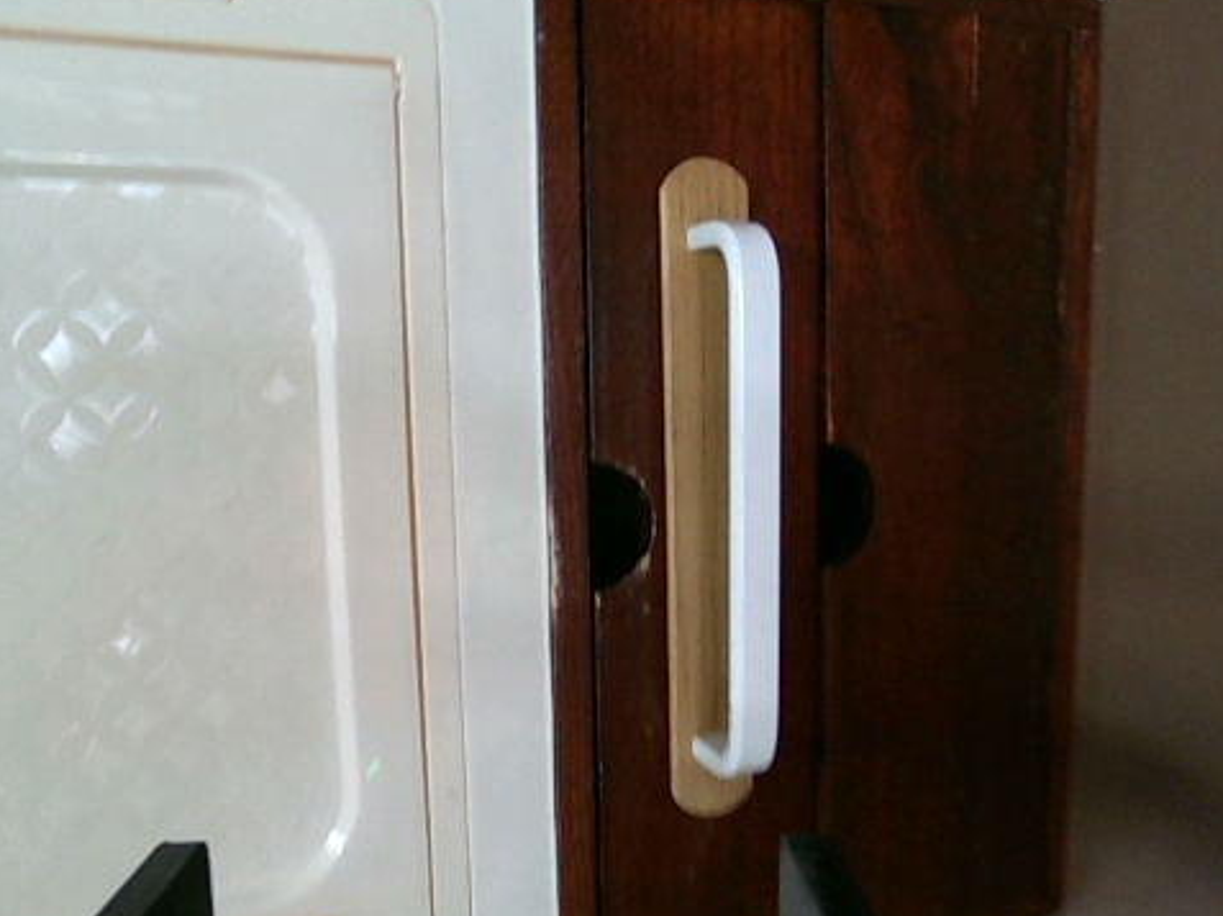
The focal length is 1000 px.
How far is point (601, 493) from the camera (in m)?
0.300
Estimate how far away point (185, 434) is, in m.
0.262
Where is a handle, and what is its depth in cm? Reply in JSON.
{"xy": [734, 755], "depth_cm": 29.0}
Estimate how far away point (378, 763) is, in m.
0.290
